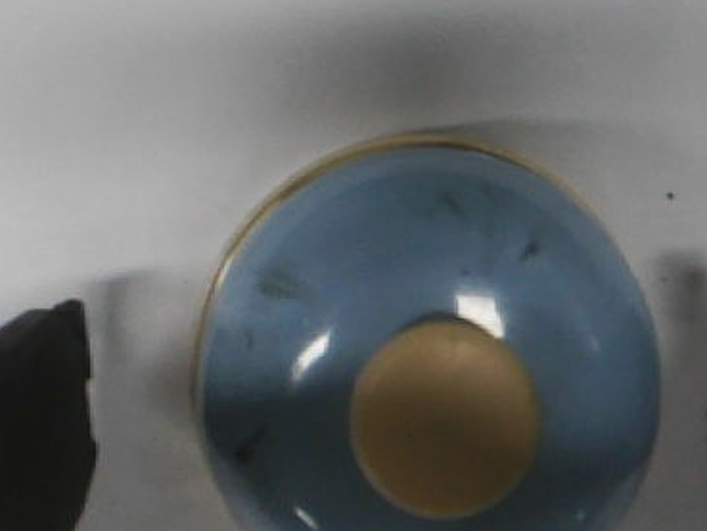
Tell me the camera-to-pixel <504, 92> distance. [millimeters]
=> 142mm
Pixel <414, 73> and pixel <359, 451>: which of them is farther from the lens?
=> pixel <414, 73>
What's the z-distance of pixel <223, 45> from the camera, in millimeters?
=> 142mm
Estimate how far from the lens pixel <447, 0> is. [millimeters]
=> 141mm
